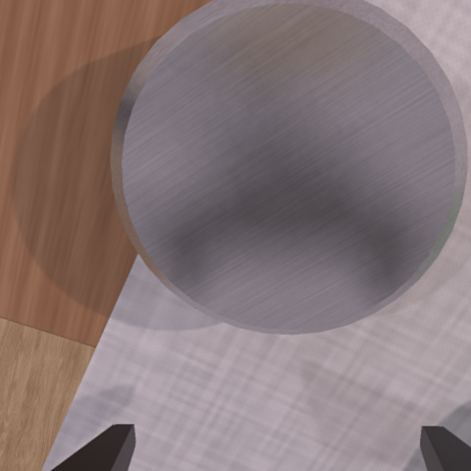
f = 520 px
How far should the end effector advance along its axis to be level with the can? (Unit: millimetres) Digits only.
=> 30
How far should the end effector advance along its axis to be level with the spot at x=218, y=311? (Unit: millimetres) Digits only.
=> 32
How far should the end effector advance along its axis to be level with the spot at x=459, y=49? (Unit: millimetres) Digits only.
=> 64
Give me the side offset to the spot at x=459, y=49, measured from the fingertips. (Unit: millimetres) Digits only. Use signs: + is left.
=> -49
